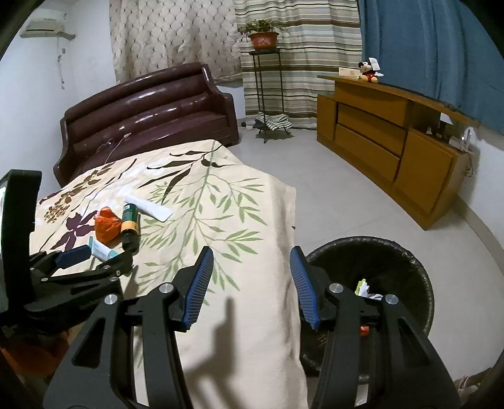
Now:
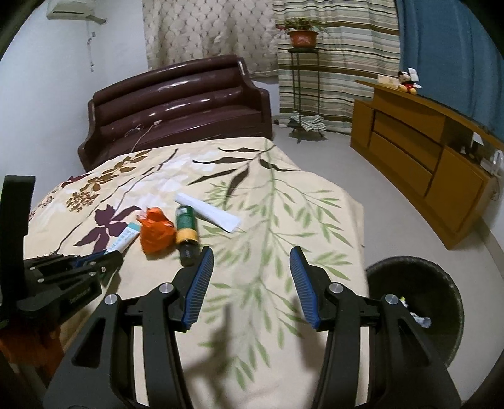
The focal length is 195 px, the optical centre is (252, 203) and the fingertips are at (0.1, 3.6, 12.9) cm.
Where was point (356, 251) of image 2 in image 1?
[271, 228]
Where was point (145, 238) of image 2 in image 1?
[98, 232]
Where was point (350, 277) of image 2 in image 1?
[258, 251]
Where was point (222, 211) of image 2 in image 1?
[159, 206]
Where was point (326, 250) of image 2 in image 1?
[239, 229]
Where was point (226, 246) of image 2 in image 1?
[158, 233]
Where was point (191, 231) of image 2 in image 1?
[131, 222]
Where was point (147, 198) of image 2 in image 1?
[105, 203]
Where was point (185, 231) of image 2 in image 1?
[126, 223]
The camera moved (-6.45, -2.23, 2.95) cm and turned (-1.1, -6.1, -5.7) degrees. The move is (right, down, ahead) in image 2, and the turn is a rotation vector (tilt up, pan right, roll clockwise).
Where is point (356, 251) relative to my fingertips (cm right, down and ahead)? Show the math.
Match in image 1: (271, 228)
Lens distortion: too large to triangulate
Depth ≈ 17.0 cm
Right of the camera ≈ 10.3 cm
Down from the camera ≈ 4.8 cm
Offset = (right, down, depth) - fingertips = (10.3, 4.8, 17.0) - (0.1, 3.6, 12.9) = (10.2, 1.2, 4.1) cm
Between the fingers? no
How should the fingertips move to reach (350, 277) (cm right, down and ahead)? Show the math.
Match in image 1: (258, 251)
Lens distortion: too large to triangulate
Depth ≈ 14.5 cm
Right of the camera ≈ 8.5 cm
Down from the camera ≈ 6.4 cm
Offset = (right, down, depth) - fingertips = (8.5, 6.4, 14.5) - (0.1, 3.6, 12.9) = (8.4, 2.8, 1.6) cm
Between the fingers? no
